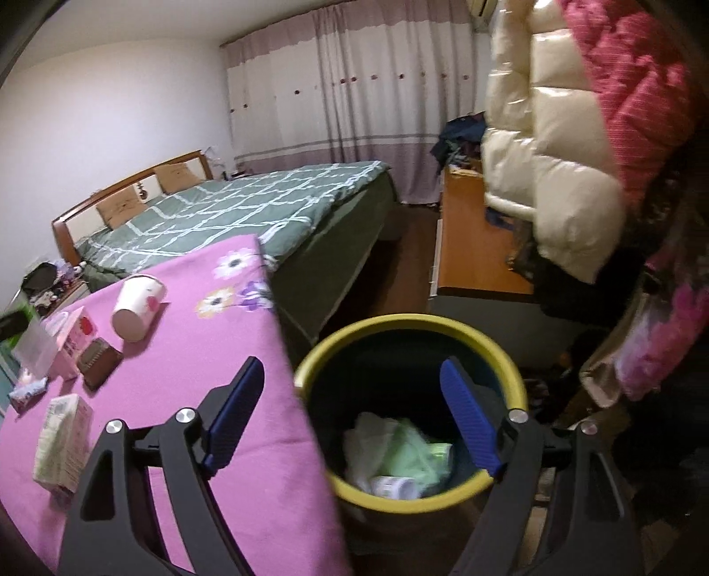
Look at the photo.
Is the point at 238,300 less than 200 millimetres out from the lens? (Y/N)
N

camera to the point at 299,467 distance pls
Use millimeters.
158 millimetres

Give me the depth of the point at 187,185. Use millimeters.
2277 millimetres

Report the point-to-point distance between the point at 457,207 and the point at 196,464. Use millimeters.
1168 millimetres

